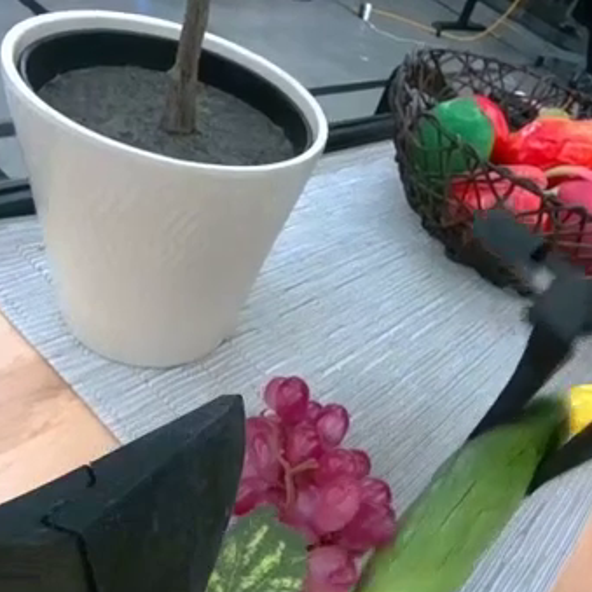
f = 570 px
What direction, left or right, puts the gripper in line with the white plant pot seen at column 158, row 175? Left
